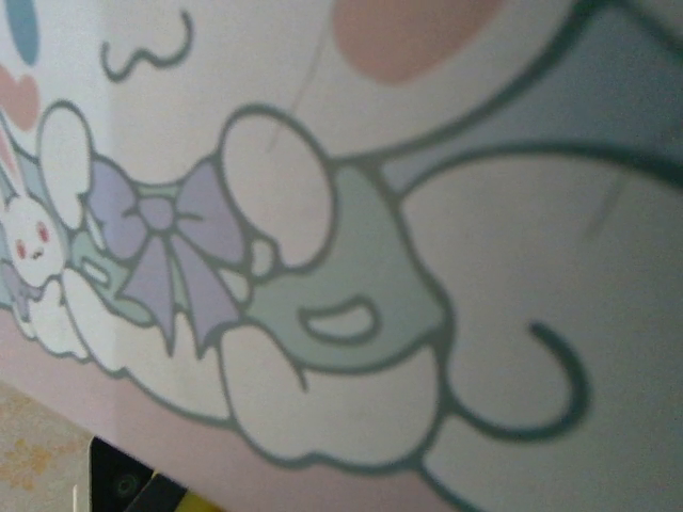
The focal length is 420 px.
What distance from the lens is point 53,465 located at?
0.507 m

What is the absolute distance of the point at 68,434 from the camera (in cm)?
52.5

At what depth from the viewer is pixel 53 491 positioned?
499mm

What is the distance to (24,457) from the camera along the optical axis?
1.627ft
